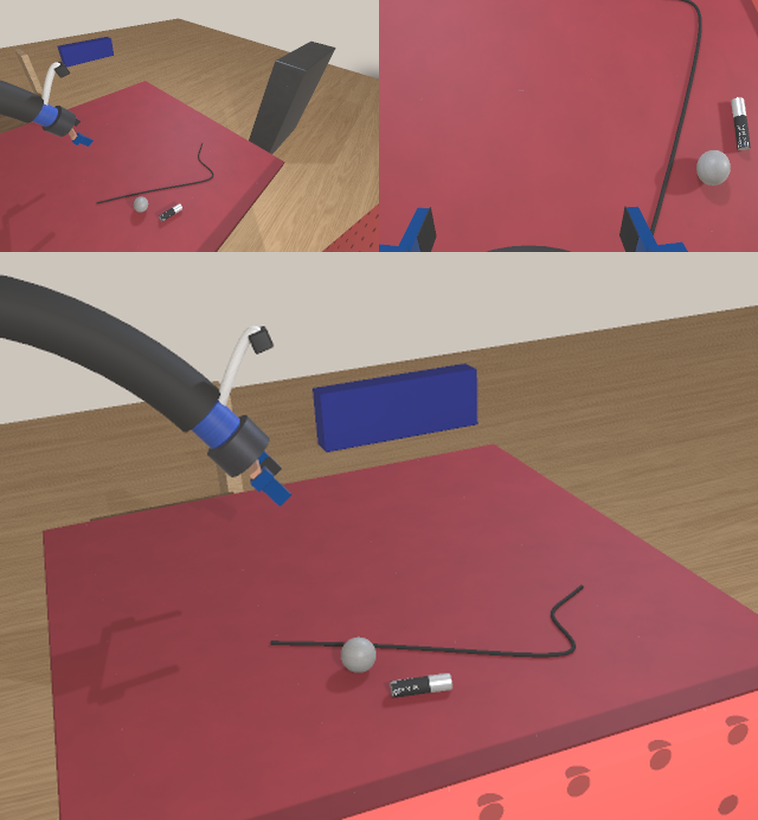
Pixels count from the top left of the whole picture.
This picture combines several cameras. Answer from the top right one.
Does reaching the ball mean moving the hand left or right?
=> right
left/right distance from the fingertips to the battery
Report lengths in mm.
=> right: 264
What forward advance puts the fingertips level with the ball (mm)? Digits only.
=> 127
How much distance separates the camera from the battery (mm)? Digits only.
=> 335
